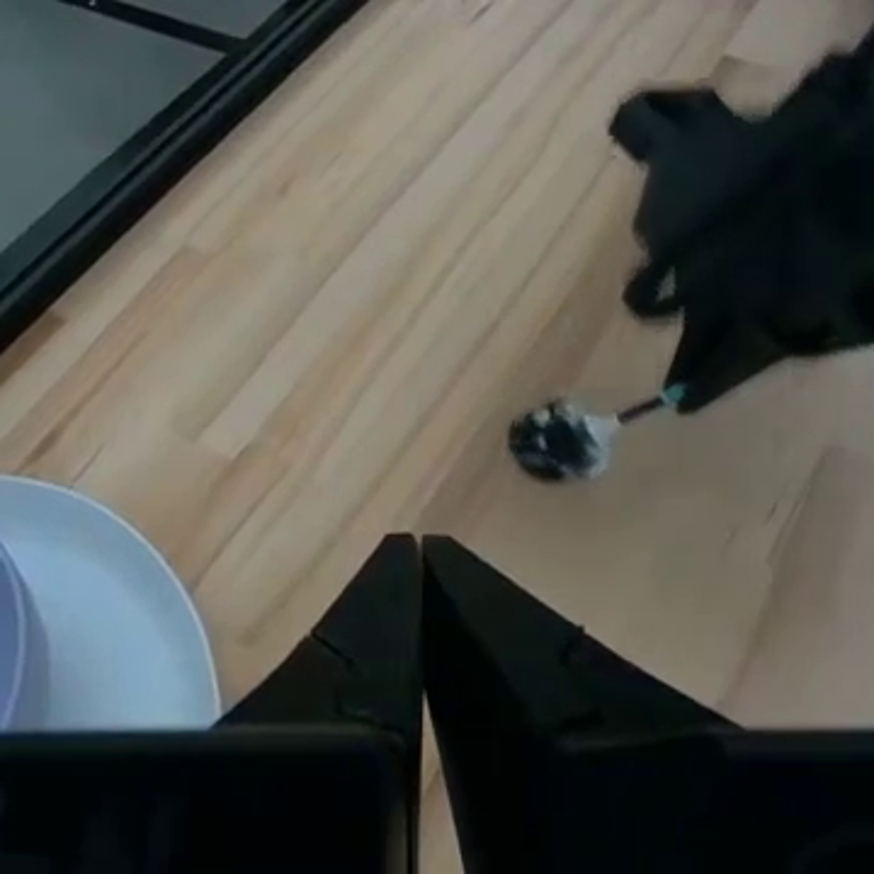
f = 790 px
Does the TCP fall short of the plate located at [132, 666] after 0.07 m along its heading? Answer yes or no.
yes
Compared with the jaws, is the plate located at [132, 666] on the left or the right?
left
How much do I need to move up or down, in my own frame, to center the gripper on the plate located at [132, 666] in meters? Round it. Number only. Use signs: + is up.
-0.14
